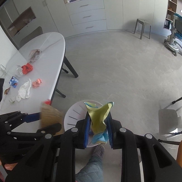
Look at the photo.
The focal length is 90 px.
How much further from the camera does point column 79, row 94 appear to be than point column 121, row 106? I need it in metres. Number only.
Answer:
0.18
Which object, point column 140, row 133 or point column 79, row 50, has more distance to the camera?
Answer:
point column 79, row 50
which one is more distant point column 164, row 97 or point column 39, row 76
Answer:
point column 164, row 97
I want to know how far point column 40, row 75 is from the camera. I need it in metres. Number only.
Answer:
0.32
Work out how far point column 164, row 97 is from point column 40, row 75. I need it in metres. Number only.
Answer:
1.28
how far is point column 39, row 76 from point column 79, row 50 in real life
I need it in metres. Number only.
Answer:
1.39
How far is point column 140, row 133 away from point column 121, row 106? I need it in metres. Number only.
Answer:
0.38
